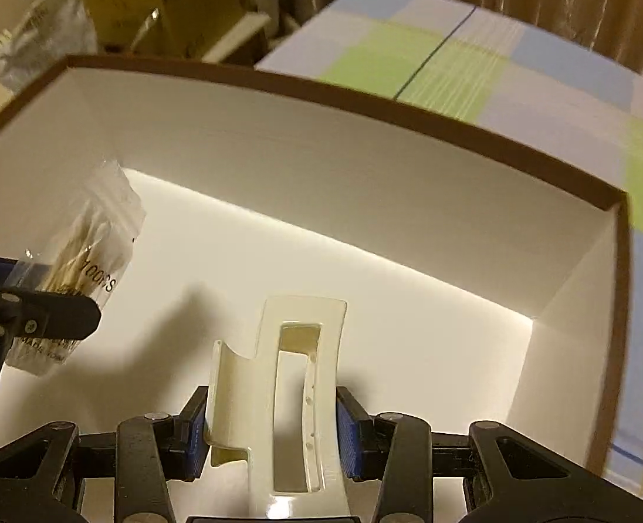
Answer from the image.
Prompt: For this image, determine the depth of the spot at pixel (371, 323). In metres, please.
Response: 0.24 metres

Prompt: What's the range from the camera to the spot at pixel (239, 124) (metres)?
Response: 0.22 metres

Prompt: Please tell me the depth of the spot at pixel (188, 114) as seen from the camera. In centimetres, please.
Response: 23 centimetres

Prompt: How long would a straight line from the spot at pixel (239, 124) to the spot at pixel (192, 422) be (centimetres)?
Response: 17 centimetres

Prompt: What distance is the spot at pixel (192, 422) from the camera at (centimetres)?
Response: 10 centimetres

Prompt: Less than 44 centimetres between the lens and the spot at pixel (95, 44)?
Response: no

